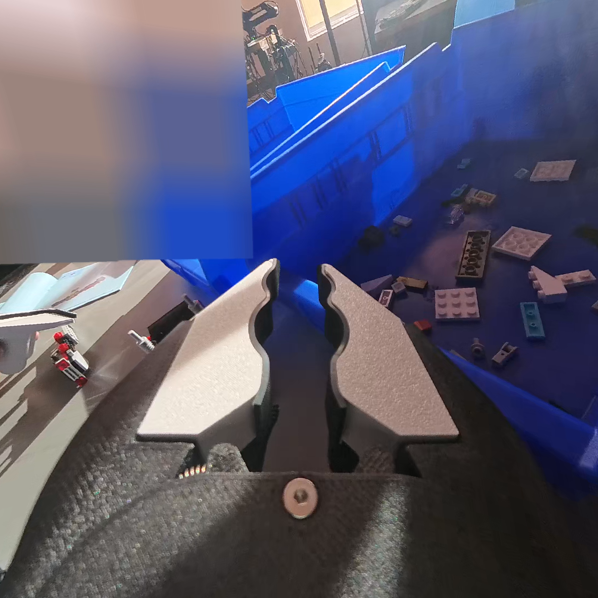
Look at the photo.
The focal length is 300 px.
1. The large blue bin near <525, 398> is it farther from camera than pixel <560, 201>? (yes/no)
No
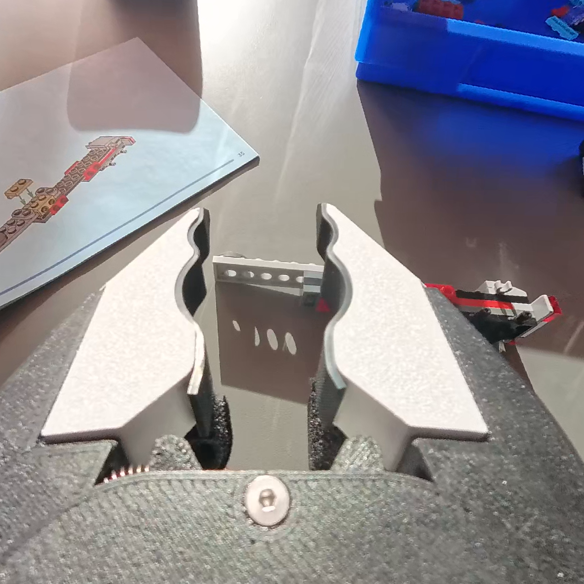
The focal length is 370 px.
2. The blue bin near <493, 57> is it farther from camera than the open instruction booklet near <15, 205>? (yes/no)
Yes
